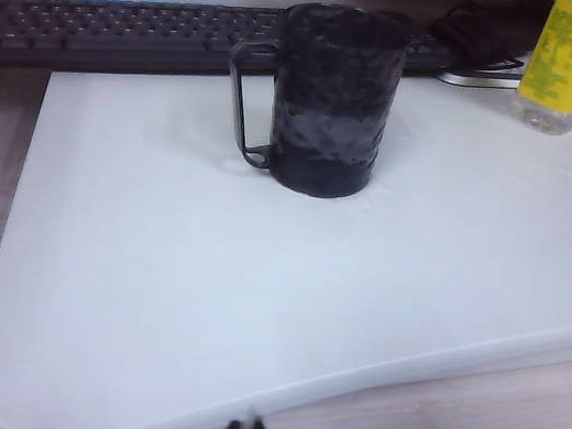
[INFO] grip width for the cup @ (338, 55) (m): 0.10
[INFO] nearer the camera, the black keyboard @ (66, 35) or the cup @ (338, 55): cup
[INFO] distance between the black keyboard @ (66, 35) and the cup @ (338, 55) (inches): 11
